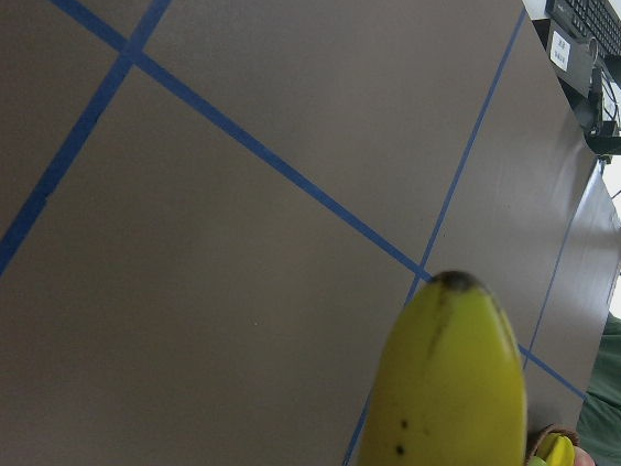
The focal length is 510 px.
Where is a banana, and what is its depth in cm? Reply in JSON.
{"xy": [448, 391], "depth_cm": 11.2}
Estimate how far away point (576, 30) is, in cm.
106.7
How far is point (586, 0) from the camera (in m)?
1.087
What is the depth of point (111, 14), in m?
0.313
